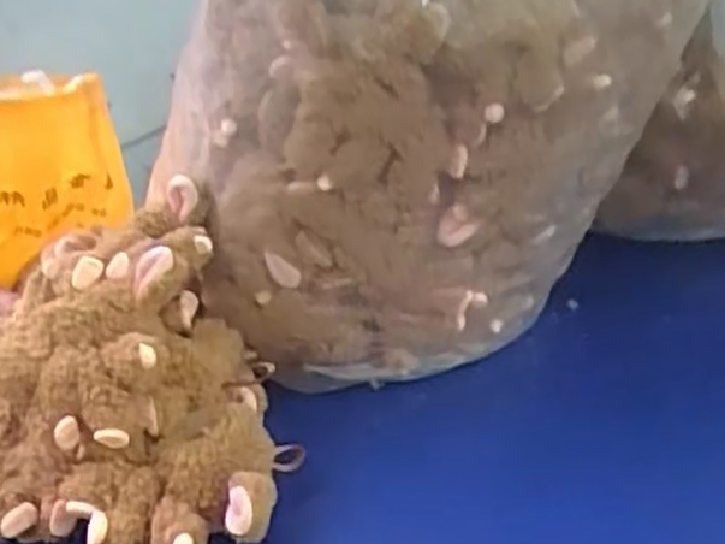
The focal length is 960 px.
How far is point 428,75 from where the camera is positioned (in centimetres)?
56.9

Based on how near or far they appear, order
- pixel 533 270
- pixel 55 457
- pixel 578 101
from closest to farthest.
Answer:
pixel 55 457, pixel 578 101, pixel 533 270

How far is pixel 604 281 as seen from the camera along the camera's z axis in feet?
2.709

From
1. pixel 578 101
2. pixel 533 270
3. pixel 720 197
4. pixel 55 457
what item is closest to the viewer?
pixel 55 457

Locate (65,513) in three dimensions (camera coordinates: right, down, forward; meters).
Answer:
(-0.167, 0.136, 0.532)

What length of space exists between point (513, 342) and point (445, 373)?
0.063 meters

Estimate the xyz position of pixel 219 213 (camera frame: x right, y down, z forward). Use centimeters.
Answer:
(-9.6, -3.9, 63.8)

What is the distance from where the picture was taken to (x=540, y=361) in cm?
72.6

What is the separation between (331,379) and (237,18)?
251 millimetres

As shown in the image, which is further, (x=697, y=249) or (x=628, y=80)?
(x=697, y=249)

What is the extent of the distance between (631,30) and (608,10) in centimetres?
4.0

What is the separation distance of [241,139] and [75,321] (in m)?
0.159

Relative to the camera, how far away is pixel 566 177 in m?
0.632

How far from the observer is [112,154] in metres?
0.926

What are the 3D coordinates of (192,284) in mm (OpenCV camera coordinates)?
(-119, 9, 669)

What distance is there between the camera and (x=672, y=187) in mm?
807

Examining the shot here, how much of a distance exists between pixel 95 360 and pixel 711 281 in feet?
1.682

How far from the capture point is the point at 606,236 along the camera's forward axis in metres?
0.852

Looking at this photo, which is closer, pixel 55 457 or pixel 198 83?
pixel 55 457

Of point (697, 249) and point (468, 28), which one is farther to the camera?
point (697, 249)

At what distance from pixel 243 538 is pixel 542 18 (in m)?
0.337

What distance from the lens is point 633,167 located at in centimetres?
82.8

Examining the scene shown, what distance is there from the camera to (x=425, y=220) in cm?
61.6
